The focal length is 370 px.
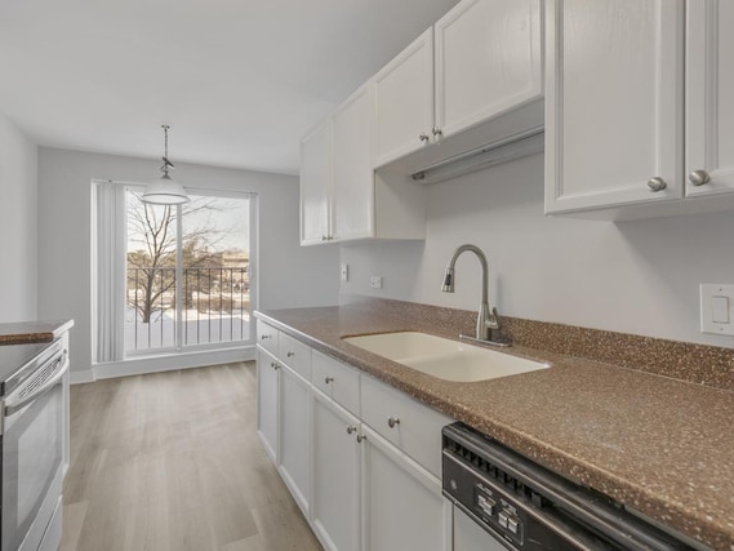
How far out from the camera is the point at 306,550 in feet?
5.24

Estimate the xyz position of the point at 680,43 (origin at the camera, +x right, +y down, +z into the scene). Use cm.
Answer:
(62, -46, 76)

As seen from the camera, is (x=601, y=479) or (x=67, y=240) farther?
(x=67, y=240)

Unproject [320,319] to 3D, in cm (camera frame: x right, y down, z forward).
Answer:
(-26, 24, 206)

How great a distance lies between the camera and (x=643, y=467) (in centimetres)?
57

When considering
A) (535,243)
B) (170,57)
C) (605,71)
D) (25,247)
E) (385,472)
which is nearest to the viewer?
(605,71)

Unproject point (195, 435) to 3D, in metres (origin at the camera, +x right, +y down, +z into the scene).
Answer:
(-1.24, 1.15, 2.66)

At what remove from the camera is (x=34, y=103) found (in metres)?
2.70

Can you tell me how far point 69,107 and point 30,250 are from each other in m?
1.56

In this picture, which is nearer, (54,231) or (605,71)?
(605,71)

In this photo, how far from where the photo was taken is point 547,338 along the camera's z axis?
137 cm

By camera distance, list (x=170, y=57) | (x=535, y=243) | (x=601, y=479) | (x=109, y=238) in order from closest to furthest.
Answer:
(x=601, y=479)
(x=535, y=243)
(x=170, y=57)
(x=109, y=238)

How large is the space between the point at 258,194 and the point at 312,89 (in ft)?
7.99

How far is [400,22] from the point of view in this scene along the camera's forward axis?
1.84m

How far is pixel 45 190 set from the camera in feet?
12.0

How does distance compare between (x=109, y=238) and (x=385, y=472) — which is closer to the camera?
(x=385, y=472)

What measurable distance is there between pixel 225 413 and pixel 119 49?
2.60m

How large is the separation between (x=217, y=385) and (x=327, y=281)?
2077 millimetres

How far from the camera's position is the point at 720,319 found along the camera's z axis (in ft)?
3.14

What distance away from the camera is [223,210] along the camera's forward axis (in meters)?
4.67

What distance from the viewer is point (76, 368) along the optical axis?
12.4 ft

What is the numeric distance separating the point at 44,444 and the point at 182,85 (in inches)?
85.6

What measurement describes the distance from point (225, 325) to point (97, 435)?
234 centimetres
